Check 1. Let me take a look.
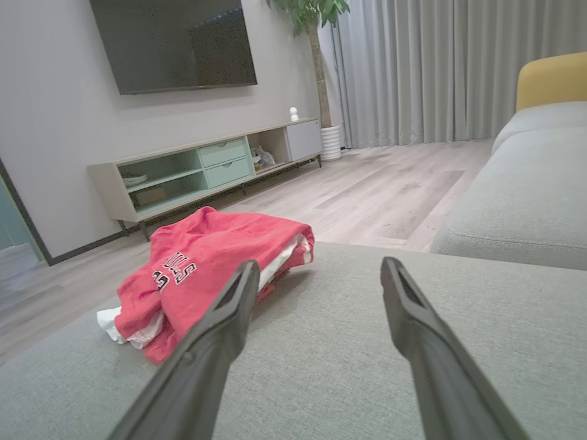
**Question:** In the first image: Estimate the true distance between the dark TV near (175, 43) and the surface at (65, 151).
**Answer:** My estimate is 1.05 metres.

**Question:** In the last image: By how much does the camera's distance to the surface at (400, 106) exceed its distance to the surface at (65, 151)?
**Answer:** The surface at (400, 106) is farther by 1.66 metres.

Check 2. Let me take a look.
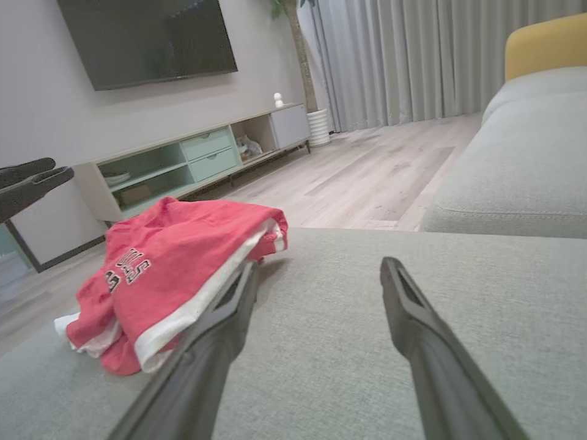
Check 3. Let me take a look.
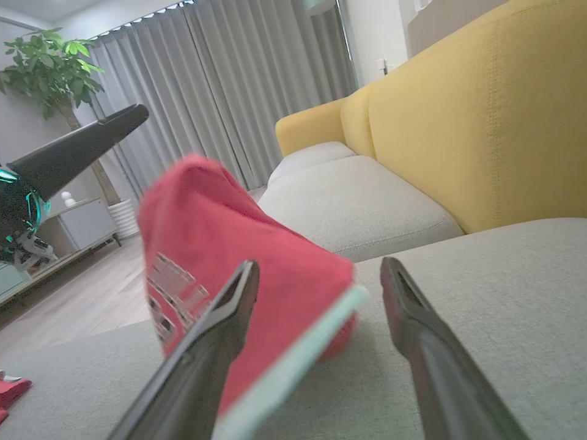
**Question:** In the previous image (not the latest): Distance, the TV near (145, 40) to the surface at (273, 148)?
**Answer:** It's about 1.18 metres.

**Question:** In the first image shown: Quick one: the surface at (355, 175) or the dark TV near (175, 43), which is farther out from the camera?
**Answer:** The surface at (355, 175) is the more distant one.

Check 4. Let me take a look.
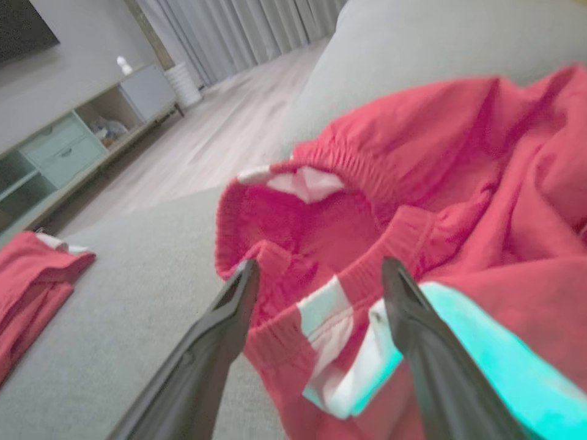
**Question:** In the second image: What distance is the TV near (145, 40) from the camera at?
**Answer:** Approximately 2.14 metres.

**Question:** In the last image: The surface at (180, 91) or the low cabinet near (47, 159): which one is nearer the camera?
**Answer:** Pretty sure it's the low cabinet near (47, 159).

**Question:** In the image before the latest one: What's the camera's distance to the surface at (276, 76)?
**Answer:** Looks like 3.47 metres.

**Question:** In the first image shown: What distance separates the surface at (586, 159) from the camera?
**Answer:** The camera is 0.66 metres from the surface at (586, 159).

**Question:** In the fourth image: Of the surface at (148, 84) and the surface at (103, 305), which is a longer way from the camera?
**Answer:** the surface at (148, 84)

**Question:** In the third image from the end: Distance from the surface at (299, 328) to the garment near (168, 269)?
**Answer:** Close to 0.14 metres.

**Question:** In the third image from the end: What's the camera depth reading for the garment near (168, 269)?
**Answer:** The garment near (168, 269) sits about 0.29 metres away.

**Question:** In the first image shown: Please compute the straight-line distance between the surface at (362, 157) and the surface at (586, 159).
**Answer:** Best guess: 2.75 metres.

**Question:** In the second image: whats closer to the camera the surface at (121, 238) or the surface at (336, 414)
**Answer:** Looks like the surface at (336, 414).

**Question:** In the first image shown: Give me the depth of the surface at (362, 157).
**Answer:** It's about 3.35 metres away.

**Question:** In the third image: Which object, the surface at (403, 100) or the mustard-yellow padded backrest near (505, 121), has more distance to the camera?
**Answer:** That's the surface at (403, 100).

